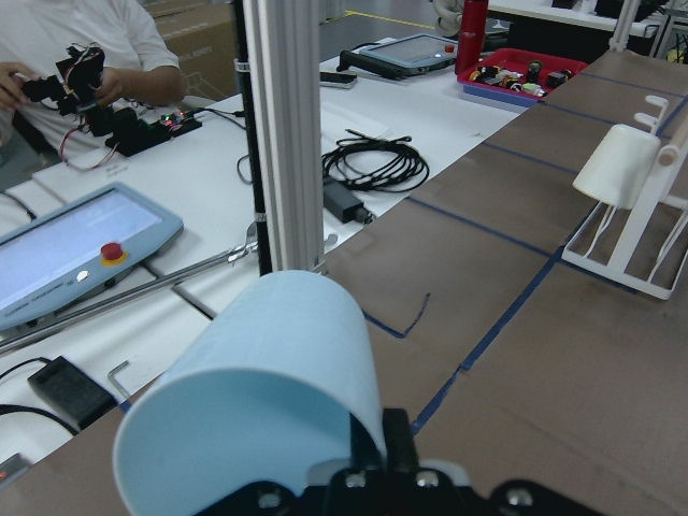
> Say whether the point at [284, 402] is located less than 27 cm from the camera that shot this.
yes
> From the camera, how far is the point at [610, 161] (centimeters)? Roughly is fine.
57 cm
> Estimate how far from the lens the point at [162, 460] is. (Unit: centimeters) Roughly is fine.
16 cm
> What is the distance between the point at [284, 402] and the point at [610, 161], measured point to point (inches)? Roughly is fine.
21 in
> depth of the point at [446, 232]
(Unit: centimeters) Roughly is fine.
71 cm
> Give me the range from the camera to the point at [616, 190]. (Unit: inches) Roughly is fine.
22 in
